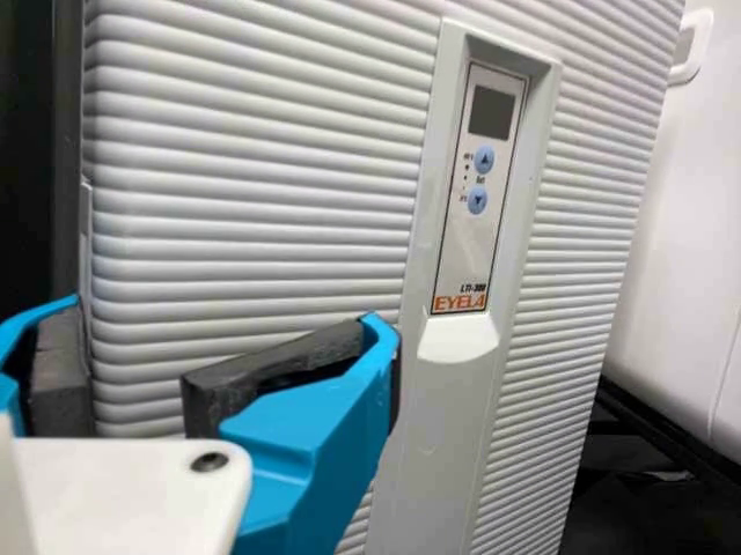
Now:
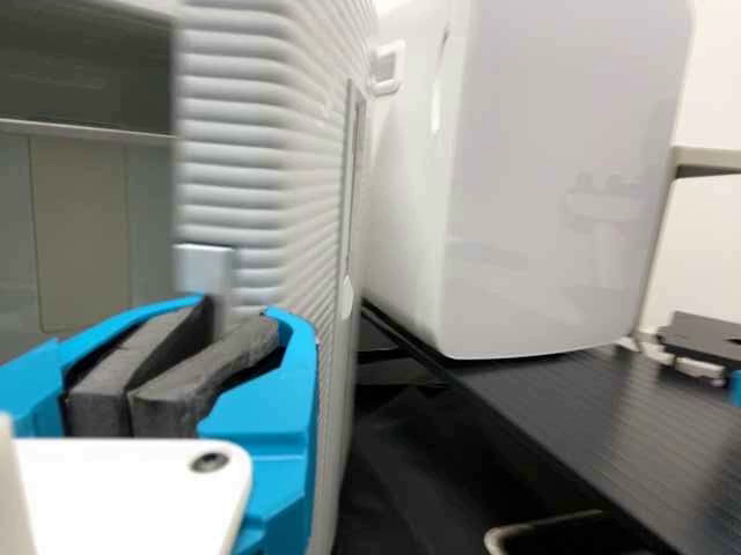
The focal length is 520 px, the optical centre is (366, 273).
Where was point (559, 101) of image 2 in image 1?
out of view
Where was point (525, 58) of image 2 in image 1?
out of view
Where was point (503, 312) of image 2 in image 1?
out of view
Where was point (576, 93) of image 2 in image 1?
out of view
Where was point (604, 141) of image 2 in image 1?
out of view
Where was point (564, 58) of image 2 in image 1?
out of view
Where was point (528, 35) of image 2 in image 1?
out of view
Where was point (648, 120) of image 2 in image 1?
out of view
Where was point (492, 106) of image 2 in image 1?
out of view
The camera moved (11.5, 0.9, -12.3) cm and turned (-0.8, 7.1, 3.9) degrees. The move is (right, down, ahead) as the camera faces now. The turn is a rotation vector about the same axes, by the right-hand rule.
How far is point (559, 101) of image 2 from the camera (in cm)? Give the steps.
In image 1: out of view, so can't triangulate
Estimated depth ≈ 44.3 cm
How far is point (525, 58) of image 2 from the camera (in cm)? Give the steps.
In image 1: out of view, so can't triangulate
Estimated depth ≈ 42.0 cm
